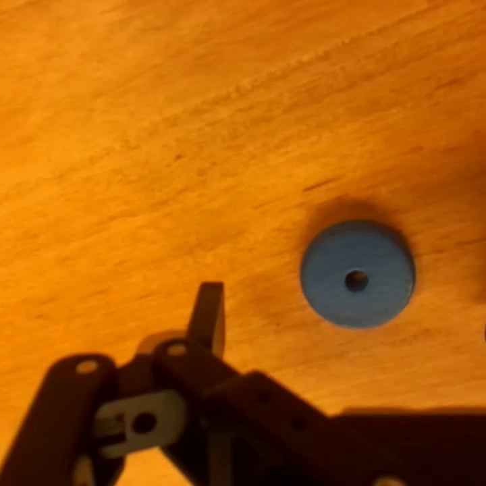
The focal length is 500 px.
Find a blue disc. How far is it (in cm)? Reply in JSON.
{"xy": [356, 308], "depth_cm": 16.7}
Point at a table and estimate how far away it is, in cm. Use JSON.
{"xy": [40, 169], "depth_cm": 17.7}
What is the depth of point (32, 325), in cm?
20.5
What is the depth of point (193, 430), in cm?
11.4
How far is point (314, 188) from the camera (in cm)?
16.2
